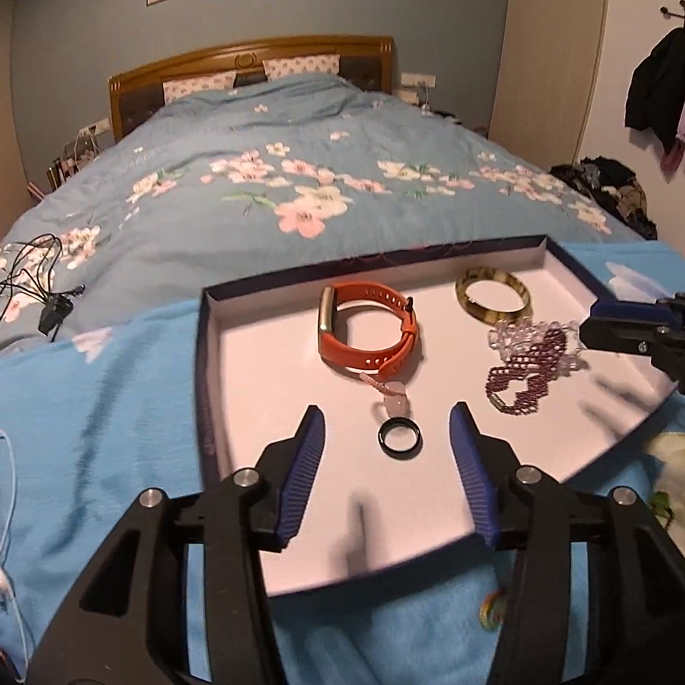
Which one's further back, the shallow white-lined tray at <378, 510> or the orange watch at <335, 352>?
the orange watch
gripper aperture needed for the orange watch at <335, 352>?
about 5.9 centimetres
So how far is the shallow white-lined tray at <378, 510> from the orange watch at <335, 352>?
about 9.0 centimetres
